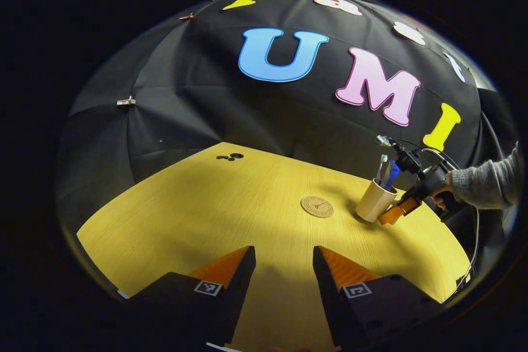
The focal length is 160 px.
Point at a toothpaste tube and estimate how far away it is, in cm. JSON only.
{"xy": [392, 176], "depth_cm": 33.8}
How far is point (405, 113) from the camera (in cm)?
46.3
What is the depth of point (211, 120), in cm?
56.7
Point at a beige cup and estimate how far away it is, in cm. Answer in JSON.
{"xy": [373, 201], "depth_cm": 36.0}
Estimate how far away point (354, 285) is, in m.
0.069
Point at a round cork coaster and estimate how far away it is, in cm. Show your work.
Pixel: (317, 206)
Opposite edges: (301, 200), (333, 212)
Size in pixels = sqrt((333 - 301)^2 + (212 - 200)^2) = 34 px
True size ≈ 9.4 cm
Depth = focal length * true size / size in pixels = 160 * 9.4 / 34 = 44.2 cm
